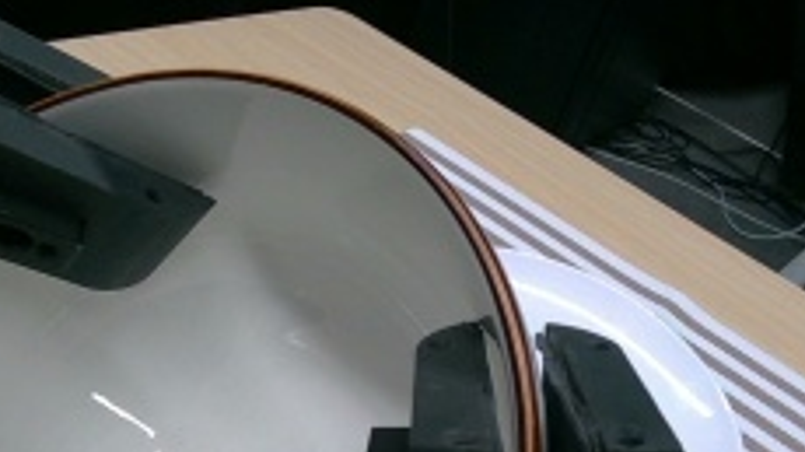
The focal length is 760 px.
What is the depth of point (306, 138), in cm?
9.7
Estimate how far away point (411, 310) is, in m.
0.114
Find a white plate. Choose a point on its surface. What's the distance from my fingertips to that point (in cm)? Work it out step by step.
Where the fingertips would meet: pixel (506, 380), depth ≈ 11.2 cm
White plate: pixel (565, 296), depth ≈ 42.2 cm
Ahead = object depth - fingertip depth = 42.2 - 11.2 = 31.0 cm
Right of the fingertips ≈ 5.7 cm
Down from the fingertips ≈ -2.8 cm
Total distance = sqrt(ahead^2 + right^2 + down^2) = sqrt(31.0^2 + 5.7^2 + (-2.8)^2) = 31.6 cm
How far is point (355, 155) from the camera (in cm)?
9.5
